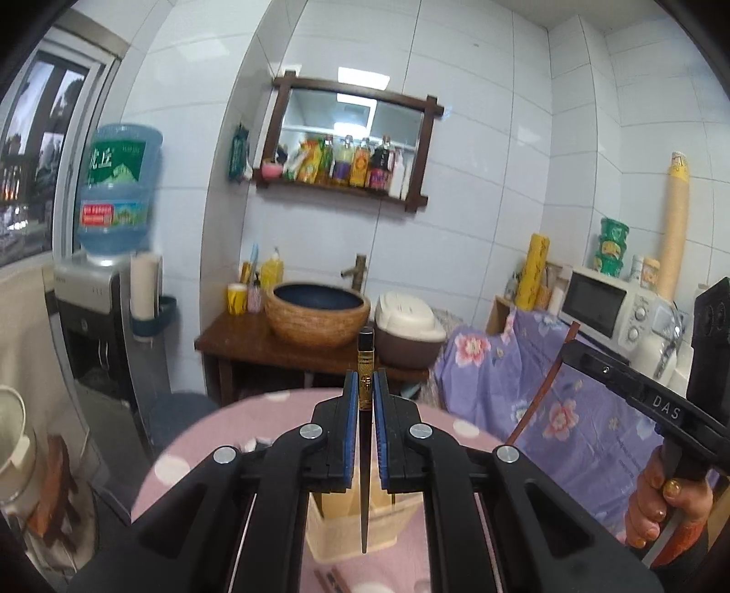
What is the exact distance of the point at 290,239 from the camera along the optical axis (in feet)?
3.871

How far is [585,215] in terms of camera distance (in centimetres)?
94.3

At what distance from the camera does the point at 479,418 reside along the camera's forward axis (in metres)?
0.879

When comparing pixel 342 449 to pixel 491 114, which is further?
pixel 491 114

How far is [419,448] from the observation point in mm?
70

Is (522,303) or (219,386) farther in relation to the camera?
(522,303)

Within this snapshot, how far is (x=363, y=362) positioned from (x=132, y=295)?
2.560 feet

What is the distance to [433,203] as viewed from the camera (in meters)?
1.200

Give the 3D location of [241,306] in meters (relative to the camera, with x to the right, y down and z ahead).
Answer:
(-0.510, 0.001, 1.069)

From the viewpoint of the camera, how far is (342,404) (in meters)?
0.089

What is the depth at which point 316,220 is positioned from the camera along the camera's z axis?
3.837ft

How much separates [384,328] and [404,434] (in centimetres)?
78.3

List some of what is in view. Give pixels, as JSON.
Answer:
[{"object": "black chopstick", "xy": [366, 456]}]

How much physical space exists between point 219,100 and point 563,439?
157.4 cm

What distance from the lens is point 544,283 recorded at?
114.7 cm

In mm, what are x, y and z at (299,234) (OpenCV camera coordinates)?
(-290, -315, 1179)

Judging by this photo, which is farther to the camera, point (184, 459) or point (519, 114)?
point (519, 114)

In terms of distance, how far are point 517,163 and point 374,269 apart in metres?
0.949
